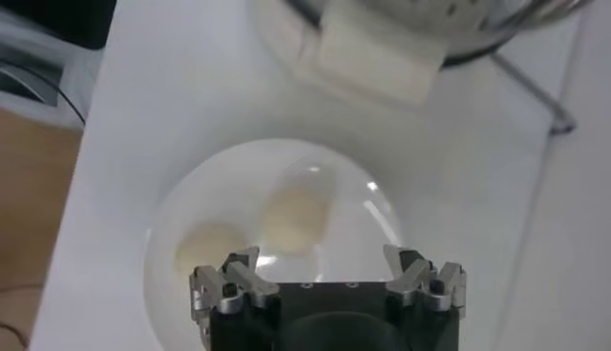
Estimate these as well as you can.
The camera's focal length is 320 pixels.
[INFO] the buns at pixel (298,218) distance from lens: 38.8 centimeters
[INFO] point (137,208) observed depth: 36.2 centimeters
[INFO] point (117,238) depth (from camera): 35.9 centimeters
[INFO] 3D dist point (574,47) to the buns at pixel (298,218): 46.5 centimeters
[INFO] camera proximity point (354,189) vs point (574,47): point (354,189)
